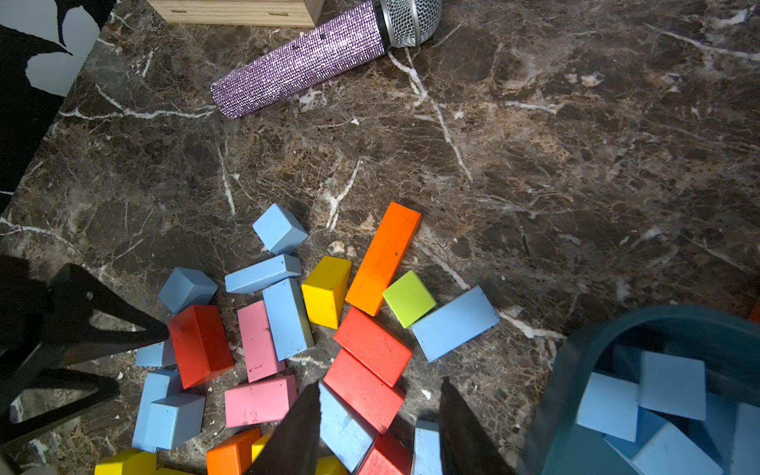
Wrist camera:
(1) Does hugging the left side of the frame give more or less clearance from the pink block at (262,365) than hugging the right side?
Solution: less
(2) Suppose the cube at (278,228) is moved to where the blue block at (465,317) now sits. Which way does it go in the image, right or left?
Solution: right
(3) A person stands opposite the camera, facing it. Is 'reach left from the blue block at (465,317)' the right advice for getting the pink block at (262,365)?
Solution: no
